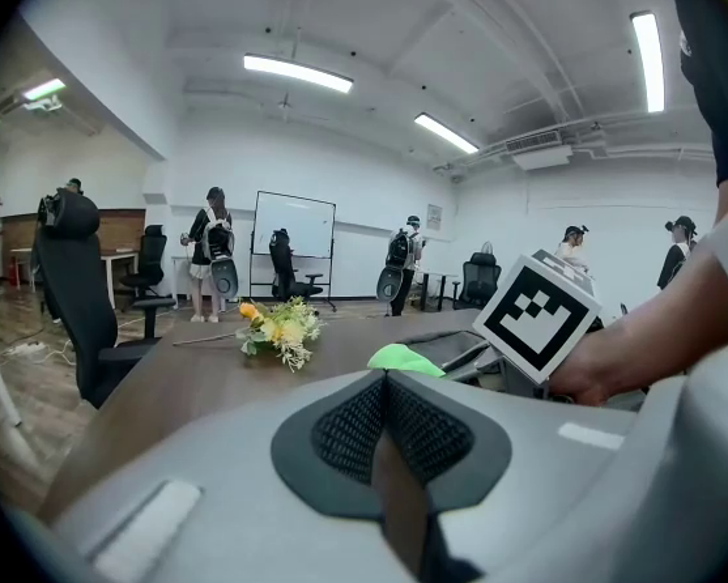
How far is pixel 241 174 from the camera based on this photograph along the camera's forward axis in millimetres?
2481

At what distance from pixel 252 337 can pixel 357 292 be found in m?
3.390

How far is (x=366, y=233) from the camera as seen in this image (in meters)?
3.588

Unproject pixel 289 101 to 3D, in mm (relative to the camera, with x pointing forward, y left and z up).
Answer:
(2147, 1212, 2833)

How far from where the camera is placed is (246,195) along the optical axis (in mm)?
2606

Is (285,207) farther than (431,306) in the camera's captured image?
No

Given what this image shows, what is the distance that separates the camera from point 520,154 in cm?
207.2

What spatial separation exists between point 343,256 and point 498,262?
301.4 cm

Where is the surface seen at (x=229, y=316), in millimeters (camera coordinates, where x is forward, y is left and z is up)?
(2349, 1757, -352)

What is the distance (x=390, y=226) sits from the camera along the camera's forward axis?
368.4 centimetres

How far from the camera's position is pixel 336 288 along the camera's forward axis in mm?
3584

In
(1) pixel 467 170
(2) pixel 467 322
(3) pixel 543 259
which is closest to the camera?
(3) pixel 543 259

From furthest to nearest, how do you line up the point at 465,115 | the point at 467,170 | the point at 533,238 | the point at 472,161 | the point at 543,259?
the point at 467,170 > the point at 472,161 > the point at 533,238 > the point at 465,115 > the point at 543,259

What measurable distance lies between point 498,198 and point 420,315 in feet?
13.061

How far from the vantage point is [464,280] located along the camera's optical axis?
248.0 cm

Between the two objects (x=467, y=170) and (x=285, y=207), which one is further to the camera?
(x=467, y=170)

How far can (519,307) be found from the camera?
0.109m

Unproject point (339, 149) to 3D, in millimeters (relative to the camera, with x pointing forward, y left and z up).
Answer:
(2955, 482, 2466)

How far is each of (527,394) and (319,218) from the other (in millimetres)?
3170

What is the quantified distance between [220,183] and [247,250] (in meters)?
1.112

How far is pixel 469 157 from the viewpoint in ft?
9.760

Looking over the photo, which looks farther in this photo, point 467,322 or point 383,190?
point 383,190

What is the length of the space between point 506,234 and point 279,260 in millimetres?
3895
